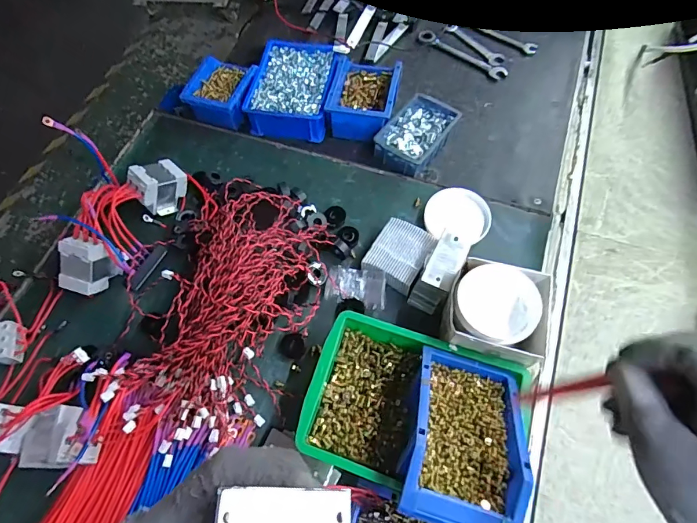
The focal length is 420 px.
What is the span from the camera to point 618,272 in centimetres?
67.0

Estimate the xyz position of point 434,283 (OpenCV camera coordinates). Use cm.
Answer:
(11.1, 2.8, 56.0)

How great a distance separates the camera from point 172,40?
1.907 metres

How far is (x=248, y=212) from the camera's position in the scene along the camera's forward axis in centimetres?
63.4

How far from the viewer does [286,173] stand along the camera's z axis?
0.743 metres

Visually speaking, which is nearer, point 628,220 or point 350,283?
point 350,283

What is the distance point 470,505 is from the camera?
16.65 inches

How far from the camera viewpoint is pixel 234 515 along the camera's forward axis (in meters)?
0.233

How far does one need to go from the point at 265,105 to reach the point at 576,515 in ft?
2.462

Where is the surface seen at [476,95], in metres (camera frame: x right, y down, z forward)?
(0.241, -0.315, 0.823)

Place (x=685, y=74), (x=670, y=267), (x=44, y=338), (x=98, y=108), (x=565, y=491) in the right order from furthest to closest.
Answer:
(x=98, y=108)
(x=685, y=74)
(x=670, y=267)
(x=44, y=338)
(x=565, y=491)

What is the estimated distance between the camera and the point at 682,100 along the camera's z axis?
2.658ft

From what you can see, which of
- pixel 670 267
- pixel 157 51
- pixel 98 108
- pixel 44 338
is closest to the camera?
pixel 44 338

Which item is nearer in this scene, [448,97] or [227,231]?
[227,231]

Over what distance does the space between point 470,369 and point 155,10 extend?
2.197 metres

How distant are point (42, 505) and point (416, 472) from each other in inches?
20.00

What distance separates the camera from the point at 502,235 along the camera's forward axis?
68.5 centimetres

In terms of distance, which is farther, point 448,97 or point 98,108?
point 98,108

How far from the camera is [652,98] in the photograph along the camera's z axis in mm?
817

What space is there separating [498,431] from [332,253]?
0.333m

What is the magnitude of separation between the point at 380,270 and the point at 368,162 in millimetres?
246

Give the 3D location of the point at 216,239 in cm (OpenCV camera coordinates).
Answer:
(-18.8, -3.1, 58.3)

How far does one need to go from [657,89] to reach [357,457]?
848 mm
